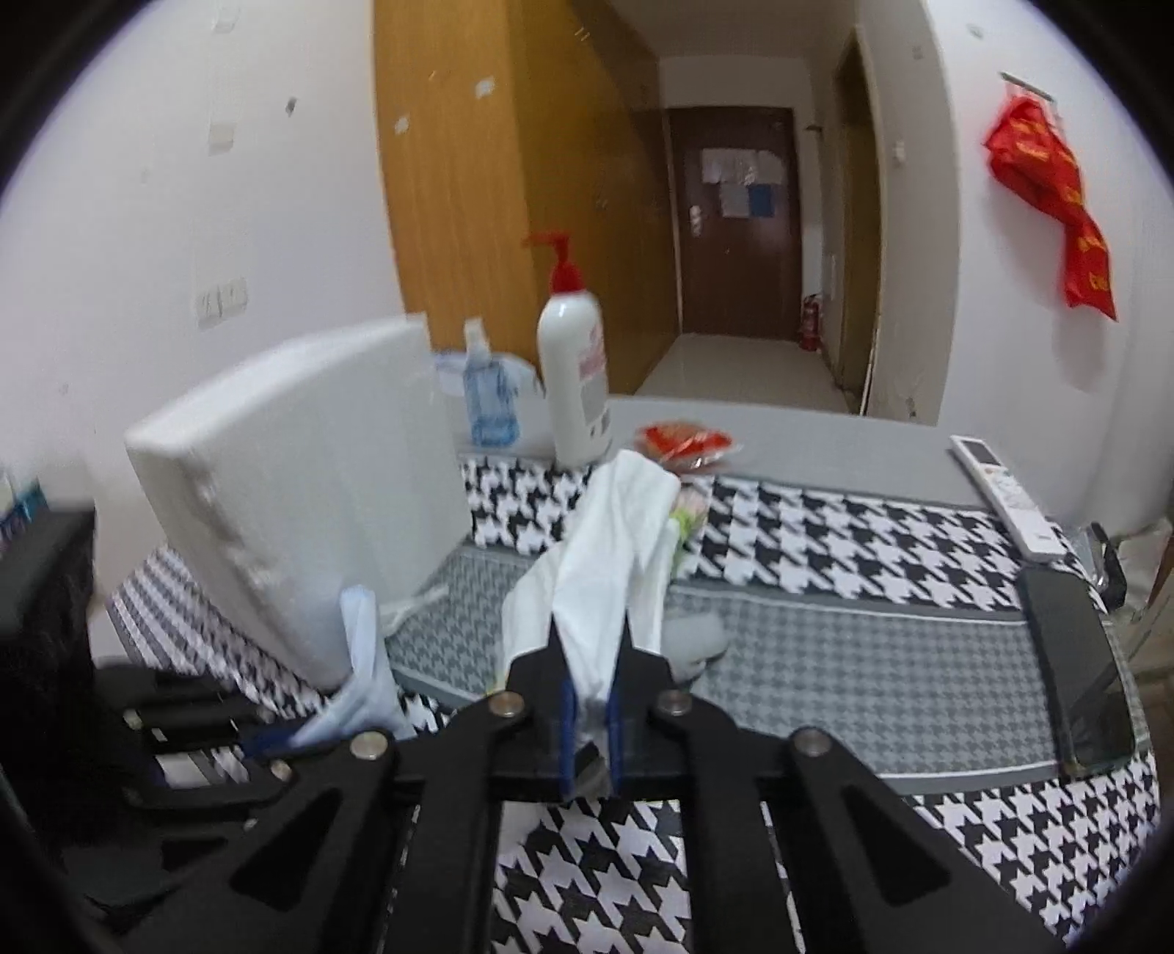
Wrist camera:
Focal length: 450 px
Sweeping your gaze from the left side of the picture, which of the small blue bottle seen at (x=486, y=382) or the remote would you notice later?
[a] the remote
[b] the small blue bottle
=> [a] the remote
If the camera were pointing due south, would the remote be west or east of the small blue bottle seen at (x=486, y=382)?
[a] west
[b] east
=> [a] west
